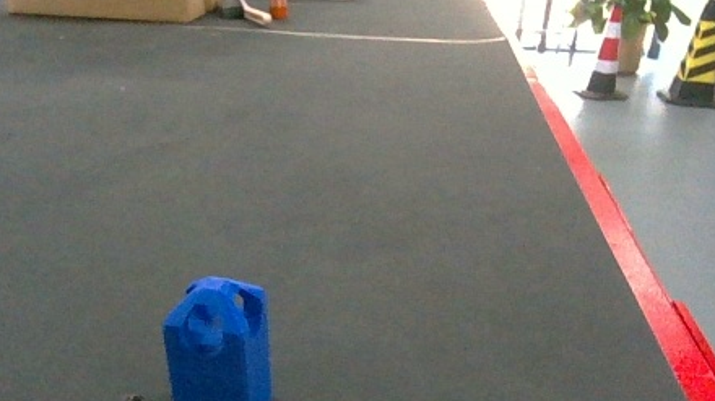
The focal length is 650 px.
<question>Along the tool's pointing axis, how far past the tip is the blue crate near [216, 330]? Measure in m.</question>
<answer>0.193 m</answer>
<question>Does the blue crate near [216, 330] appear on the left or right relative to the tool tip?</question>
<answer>left</answer>
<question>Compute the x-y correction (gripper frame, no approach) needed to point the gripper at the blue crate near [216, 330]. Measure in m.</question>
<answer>0.081 m to the left and 0.144 m down</answer>
